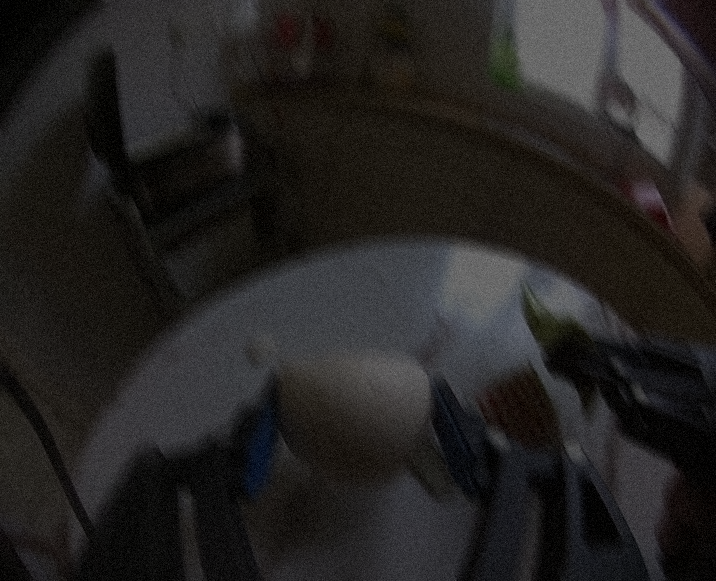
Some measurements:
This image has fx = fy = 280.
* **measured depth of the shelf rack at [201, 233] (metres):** 0.57
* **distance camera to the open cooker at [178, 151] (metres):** 0.40
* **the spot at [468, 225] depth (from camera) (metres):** 0.54
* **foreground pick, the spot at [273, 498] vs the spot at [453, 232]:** spot at [273, 498]
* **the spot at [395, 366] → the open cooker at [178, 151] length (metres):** 0.56
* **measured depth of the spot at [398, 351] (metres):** 0.16
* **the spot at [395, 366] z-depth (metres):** 0.10
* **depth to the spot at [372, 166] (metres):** 0.57
